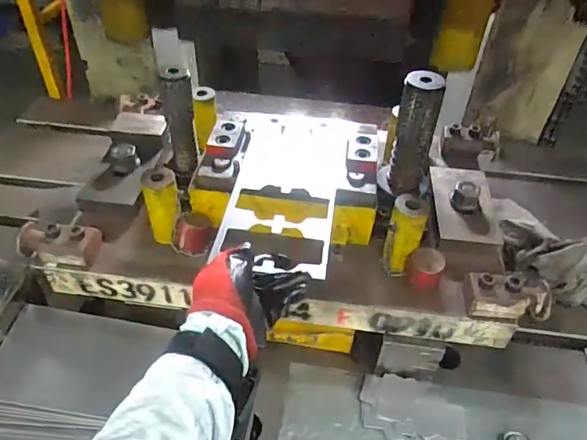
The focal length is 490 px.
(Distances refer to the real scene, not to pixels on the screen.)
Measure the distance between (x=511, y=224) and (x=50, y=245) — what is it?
0.688 meters

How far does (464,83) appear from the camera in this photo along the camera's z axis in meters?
1.131

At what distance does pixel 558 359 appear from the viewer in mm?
674

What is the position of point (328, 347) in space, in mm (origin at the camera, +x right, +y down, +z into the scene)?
(47, 171, 649)

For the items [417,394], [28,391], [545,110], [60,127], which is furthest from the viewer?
[60,127]

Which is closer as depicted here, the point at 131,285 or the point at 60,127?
the point at 131,285

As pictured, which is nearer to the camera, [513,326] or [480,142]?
[513,326]

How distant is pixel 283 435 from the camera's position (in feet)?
1.921

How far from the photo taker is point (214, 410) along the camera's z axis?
346 mm

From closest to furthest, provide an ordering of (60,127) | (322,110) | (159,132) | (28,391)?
(28,391), (159,132), (60,127), (322,110)

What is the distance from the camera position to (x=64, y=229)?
0.594 metres

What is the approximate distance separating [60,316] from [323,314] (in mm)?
330

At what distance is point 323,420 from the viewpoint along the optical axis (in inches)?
23.68

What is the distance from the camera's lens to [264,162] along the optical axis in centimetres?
62.6

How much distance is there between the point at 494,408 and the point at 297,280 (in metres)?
0.350

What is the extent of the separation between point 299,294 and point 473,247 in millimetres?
293

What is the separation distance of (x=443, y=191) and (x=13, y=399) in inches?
23.35

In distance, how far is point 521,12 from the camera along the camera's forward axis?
0.894 meters

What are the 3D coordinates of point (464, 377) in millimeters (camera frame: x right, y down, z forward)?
(229, 211, 650)

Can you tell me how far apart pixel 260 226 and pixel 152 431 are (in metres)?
0.269

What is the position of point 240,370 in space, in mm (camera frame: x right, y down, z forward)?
(-42, 121, 390)

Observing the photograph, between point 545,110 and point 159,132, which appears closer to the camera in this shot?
point 159,132

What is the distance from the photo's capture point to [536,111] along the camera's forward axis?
1015 millimetres
